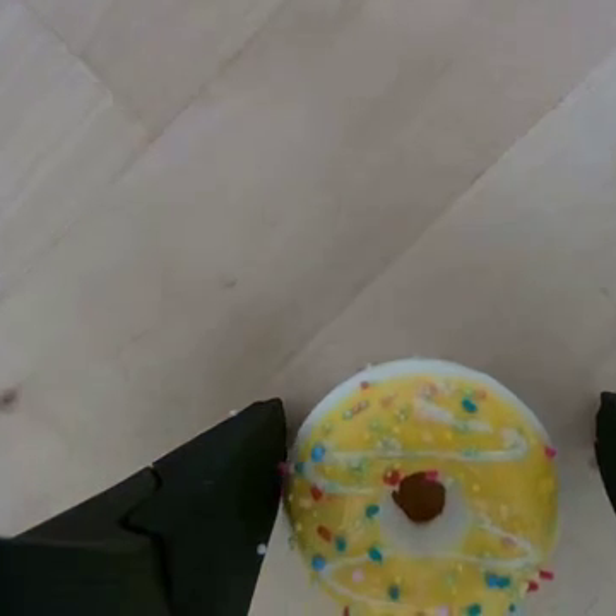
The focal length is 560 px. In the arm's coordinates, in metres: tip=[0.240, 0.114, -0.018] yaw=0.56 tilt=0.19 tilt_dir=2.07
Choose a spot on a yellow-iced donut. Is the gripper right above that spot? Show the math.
Yellow-iced donut: pixel (420, 488)
Spot straight below the gripper: (435, 409)
Offset right in the picture ~ -0.004 m
Offset up in the picture ~ -0.010 m
Picture right, in the arm's axes = (cos(yaw), sin(yaw)) = (cos(0.56), sin(0.56)) = (0.847, 0.531)
Picture up, in the arm's axes = (-sin(yaw), cos(yaw)) = (-0.531, 0.847)
Move = offset right * picture right + offset up * picture up = -0.004 * (0.847, 0.531) + (-0.010) * (-0.531, 0.847) = (0.002, -0.011) m
Target = tip + move = (0.240, 0.114) + (0.002, -0.011) = (0.242, 0.103) m
Length of the move = sqrt(0.002**2 + (-0.011)**2) = 0.011 m
Lined up (within 0.02 m)? 0.011 < 0.02, so yes
